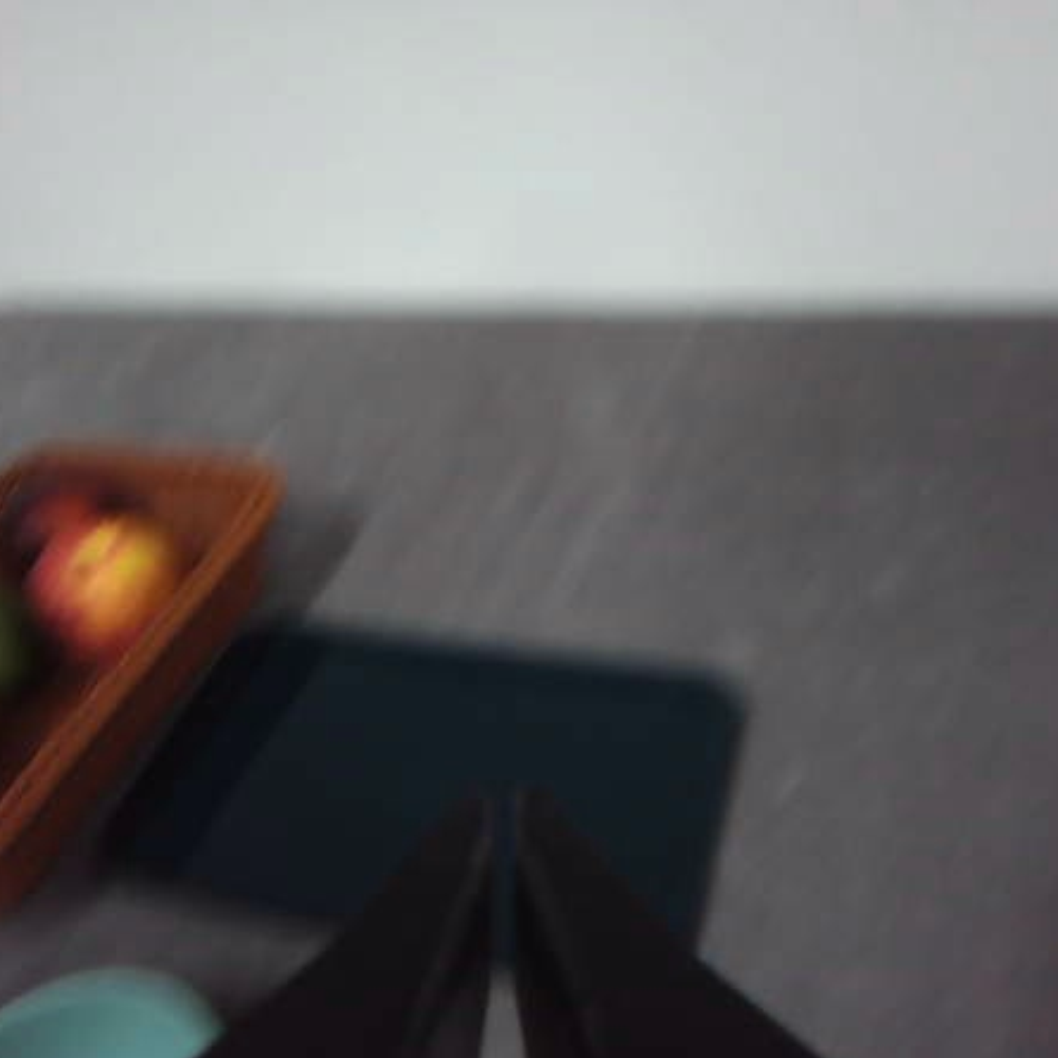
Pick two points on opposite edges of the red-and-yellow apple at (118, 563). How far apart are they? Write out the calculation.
True size ≈ 7.5 cm
Endpoints: (50, 631), (156, 526)
Apparent size = √((156 − 50)² + (631 − 526)²) = 149 px
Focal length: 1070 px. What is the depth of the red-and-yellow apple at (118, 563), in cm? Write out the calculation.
Distance from the camera = focal length × true size ÷ apparent size = 1070 × 7.5 ÷ 149 = 53.9 cm
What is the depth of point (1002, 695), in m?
0.459
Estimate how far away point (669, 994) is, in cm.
7.9
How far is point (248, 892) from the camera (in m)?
0.452
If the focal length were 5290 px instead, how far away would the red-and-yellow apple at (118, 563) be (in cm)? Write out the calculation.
Distance from the camera = focal length × true size ÷ apparent size = 5290 × 7.5 ÷ 149 = 266.3 cm
